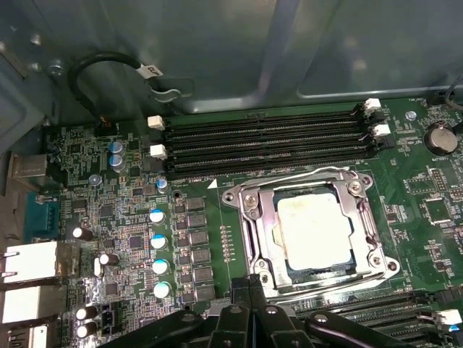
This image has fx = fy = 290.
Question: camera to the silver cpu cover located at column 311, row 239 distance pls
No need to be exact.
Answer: Close to 17 cm.

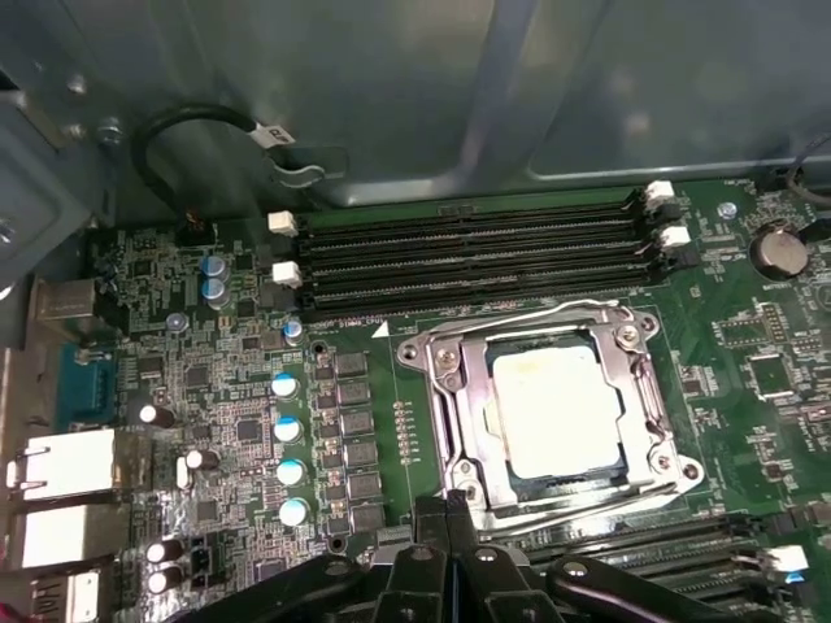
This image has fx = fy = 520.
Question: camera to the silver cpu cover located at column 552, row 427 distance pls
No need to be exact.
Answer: Close to 18 cm.

